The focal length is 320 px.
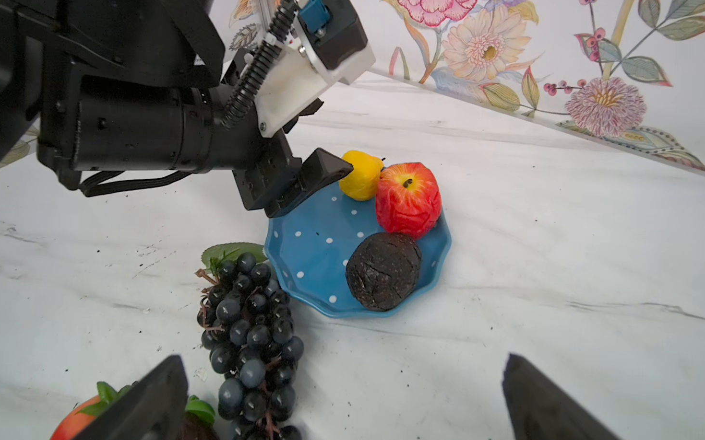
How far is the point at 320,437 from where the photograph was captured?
0.26 meters

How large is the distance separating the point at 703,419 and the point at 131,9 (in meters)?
0.43

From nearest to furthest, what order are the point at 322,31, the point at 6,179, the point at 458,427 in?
the point at 322,31 → the point at 458,427 → the point at 6,179

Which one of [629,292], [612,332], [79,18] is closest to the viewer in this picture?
[79,18]

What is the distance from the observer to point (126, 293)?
34.2 centimetres

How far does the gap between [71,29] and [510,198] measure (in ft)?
1.37

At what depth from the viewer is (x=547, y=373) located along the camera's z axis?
0.908 feet

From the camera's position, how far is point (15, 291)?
350mm

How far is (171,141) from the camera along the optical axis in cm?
17.8

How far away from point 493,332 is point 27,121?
0.35 metres

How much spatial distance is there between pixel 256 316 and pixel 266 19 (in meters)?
0.74

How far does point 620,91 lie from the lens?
1.447 feet

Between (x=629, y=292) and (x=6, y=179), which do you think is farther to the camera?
(x=6, y=179)

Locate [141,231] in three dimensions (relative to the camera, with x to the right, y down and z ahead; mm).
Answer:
(-264, 12, 396)

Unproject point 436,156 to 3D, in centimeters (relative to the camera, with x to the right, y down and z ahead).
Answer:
(11.9, -8.6, 45.6)

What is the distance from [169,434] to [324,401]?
20.0 centimetres

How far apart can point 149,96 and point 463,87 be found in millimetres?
541

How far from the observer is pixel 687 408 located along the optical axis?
0.847ft

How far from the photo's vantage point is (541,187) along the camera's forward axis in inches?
16.07

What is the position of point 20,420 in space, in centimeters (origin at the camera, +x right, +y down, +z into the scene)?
(-27.6, 15.5, 27.1)

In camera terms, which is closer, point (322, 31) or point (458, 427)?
point (322, 31)

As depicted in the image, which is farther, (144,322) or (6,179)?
(6,179)

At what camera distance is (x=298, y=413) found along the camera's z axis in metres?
0.27
